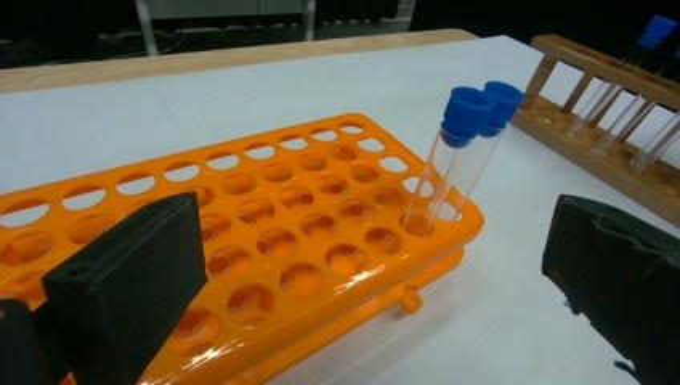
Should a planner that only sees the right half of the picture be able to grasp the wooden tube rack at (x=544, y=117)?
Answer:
yes
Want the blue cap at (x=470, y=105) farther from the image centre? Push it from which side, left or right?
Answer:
left
